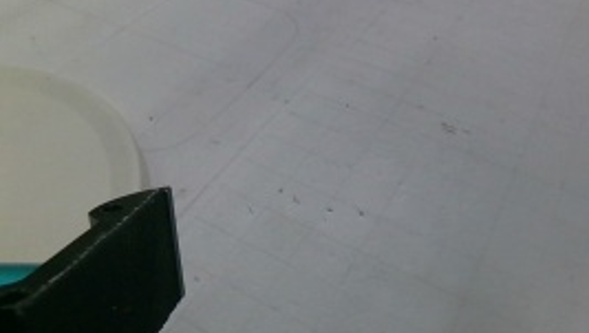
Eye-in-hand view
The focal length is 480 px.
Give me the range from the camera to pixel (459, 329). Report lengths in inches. 6.9
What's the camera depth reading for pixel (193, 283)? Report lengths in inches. 7.8
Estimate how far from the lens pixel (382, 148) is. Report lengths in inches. 9.6
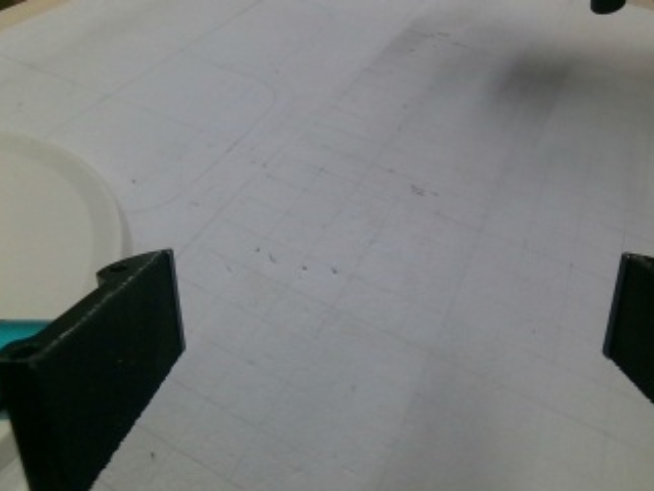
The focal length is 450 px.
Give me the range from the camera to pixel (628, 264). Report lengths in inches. 3.2
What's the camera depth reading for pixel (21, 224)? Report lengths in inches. 8.4
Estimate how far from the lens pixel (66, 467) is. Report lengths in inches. 2.5
